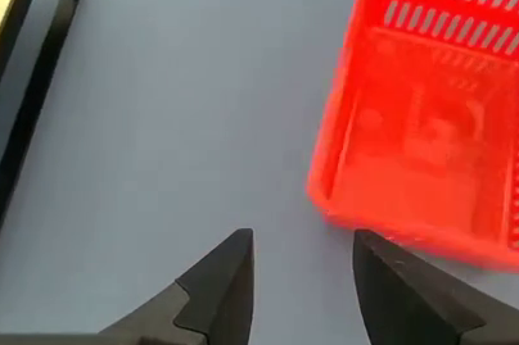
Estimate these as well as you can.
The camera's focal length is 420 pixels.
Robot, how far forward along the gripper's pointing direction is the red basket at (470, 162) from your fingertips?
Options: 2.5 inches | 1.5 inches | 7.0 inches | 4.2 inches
4.2 inches
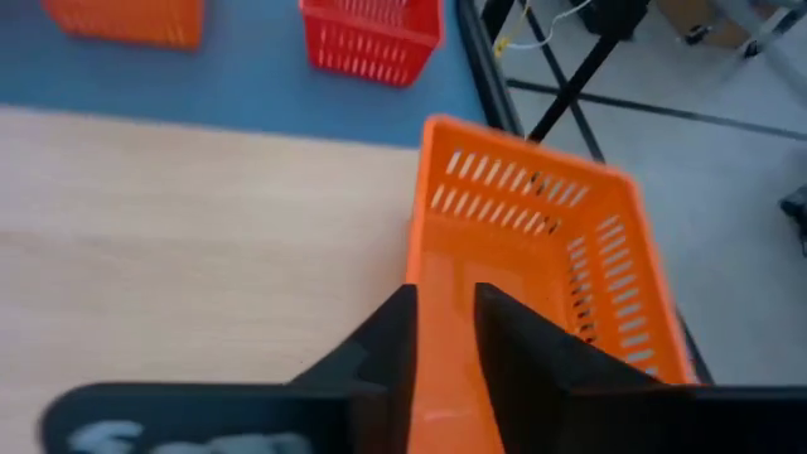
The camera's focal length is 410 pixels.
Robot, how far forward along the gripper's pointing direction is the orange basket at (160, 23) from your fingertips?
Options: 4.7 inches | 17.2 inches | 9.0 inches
9.0 inches
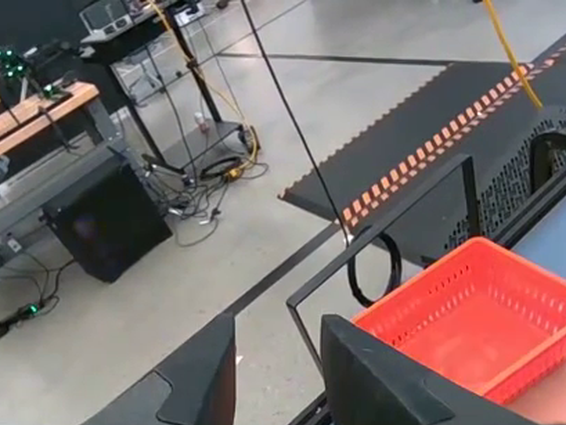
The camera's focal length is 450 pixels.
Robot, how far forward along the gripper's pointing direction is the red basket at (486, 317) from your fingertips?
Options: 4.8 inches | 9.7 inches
9.7 inches
